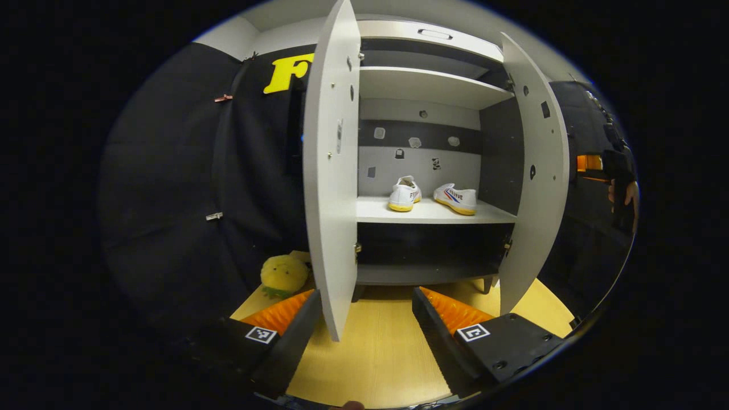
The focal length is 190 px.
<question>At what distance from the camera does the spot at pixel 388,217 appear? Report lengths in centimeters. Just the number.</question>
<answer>42.8</answer>
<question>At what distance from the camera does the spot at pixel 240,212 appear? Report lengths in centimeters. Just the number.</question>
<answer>76.6</answer>
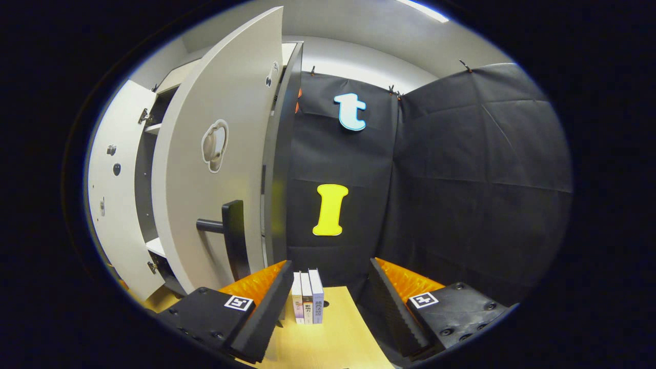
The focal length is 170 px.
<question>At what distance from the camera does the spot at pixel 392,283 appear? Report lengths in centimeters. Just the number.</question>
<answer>9.1</answer>
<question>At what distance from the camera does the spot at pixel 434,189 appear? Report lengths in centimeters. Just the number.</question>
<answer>60.5</answer>
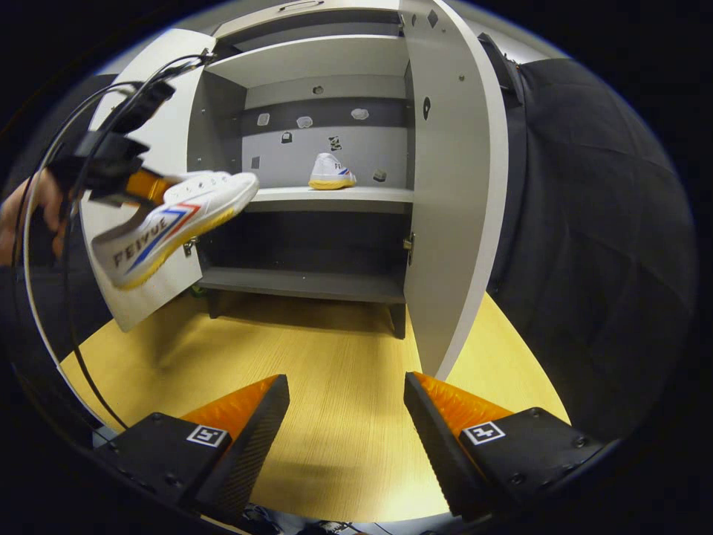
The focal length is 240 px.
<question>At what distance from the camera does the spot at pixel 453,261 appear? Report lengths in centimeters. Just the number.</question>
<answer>20.7</answer>
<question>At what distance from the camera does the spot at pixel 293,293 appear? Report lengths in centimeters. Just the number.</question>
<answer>44.9</answer>
